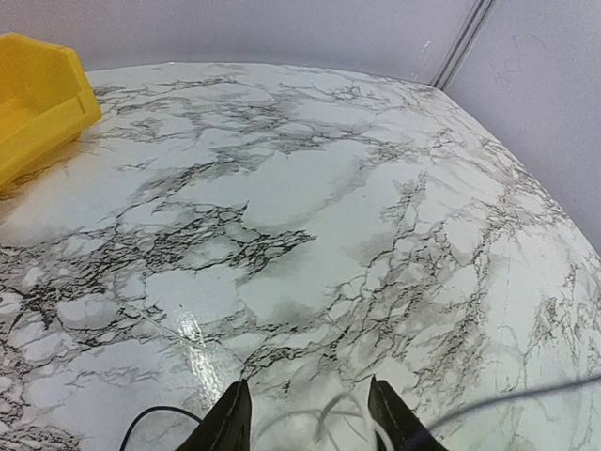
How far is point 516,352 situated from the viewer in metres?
0.223

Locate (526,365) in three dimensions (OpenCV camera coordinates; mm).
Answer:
(195, 118, 217)

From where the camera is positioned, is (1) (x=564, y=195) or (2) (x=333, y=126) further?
(1) (x=564, y=195)

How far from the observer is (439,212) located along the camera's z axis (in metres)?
0.314

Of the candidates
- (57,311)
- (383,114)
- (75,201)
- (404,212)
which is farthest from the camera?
(383,114)

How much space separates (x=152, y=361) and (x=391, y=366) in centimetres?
14.4

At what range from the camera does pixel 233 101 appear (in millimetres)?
332

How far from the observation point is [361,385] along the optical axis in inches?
6.84

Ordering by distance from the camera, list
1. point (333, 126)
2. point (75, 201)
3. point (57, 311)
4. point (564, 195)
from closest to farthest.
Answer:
1. point (57, 311)
2. point (75, 201)
3. point (333, 126)
4. point (564, 195)

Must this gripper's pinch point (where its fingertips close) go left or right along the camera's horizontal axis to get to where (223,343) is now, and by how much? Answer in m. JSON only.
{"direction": "left", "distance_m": 0.048}

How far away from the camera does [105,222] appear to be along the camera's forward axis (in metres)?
0.189

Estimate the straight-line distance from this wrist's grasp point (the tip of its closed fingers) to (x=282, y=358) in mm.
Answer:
83

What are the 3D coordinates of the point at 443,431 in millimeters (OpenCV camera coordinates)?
(89, 129, 165)

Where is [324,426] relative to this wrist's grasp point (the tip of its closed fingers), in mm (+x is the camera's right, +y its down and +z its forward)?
(9, 54, 59)

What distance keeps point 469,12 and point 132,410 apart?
2.862ft

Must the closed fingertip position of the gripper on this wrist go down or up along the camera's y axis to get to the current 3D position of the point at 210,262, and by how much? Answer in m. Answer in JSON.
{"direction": "up", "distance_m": 0.033}

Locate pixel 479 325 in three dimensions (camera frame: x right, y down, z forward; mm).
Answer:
(145, 78, 231)

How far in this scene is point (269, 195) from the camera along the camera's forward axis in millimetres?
252

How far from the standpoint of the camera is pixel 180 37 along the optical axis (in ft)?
1.196

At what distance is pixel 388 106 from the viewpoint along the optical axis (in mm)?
462

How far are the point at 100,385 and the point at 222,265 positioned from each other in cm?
10.6

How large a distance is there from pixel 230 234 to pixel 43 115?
0.178 m

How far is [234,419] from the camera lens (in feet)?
0.240

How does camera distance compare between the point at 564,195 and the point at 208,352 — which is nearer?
the point at 208,352

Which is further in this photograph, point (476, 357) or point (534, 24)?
point (534, 24)

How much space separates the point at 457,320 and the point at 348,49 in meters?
0.503

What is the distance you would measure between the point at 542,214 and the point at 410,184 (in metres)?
0.289
